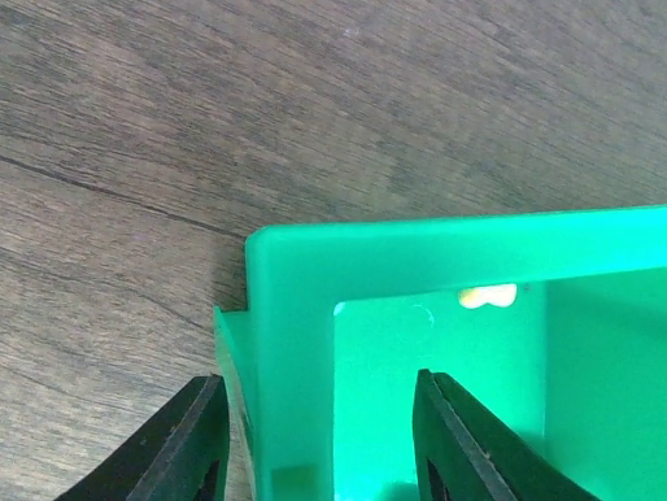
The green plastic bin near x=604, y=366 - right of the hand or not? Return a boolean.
true
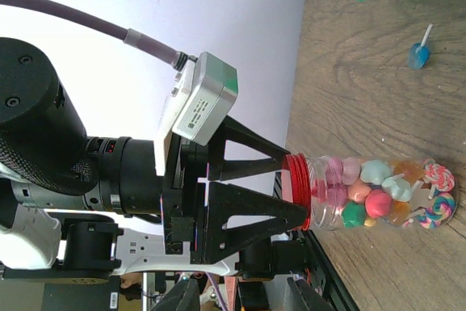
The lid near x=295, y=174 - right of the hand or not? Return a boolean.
true
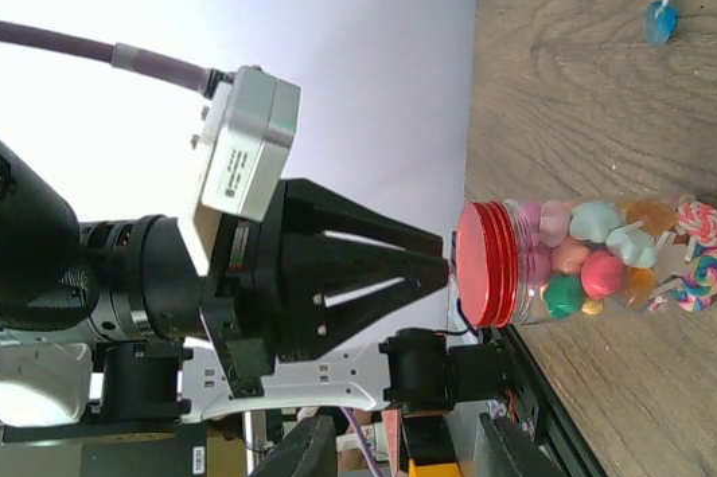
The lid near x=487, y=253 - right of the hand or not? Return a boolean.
true
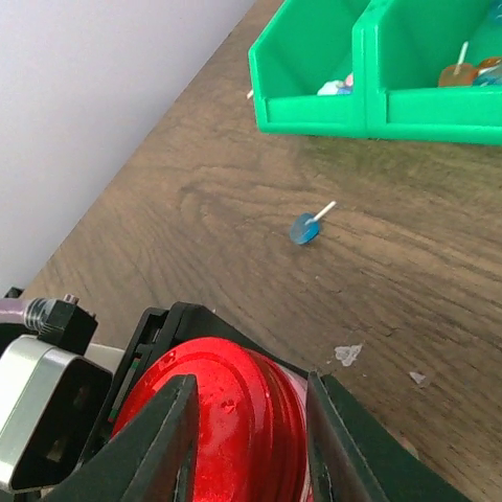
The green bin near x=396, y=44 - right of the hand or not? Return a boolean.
true
